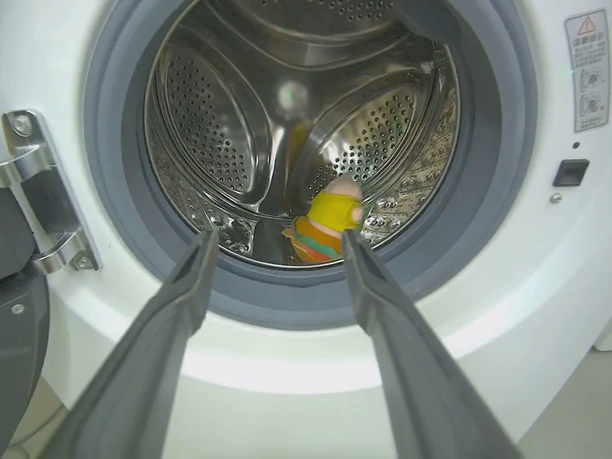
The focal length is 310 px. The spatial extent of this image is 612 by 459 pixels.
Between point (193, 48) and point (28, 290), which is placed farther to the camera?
point (193, 48)

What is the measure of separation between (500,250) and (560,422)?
0.492 meters

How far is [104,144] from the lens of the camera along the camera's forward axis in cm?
21.8

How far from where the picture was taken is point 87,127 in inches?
8.35

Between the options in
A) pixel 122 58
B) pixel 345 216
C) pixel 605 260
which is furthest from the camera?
pixel 345 216

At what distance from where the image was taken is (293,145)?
0.628 metres

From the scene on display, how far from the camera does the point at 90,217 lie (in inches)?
9.93

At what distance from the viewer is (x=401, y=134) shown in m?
0.632

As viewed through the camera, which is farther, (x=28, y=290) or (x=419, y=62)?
(x=419, y=62)

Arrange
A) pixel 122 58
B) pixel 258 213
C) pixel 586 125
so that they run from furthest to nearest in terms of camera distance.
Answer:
pixel 258 213 > pixel 586 125 > pixel 122 58

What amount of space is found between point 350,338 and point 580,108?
0.282m

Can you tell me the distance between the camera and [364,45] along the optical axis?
0.546 metres

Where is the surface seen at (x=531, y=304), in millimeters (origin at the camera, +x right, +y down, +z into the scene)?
(213, 71, 307)

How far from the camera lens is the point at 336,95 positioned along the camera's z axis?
589 millimetres

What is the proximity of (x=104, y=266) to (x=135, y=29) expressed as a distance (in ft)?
0.673

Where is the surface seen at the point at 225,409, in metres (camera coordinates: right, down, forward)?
(-0.098, 0.218, 0.375)

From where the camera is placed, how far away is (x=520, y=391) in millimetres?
383

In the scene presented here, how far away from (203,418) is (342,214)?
343mm

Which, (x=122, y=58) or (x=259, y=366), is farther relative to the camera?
(x=259, y=366)

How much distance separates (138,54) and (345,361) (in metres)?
0.351

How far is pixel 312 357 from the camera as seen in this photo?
36.1cm

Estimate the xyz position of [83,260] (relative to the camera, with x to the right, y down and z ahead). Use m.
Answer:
(-0.201, 0.028, 0.268)

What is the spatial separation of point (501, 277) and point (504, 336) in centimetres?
6.3
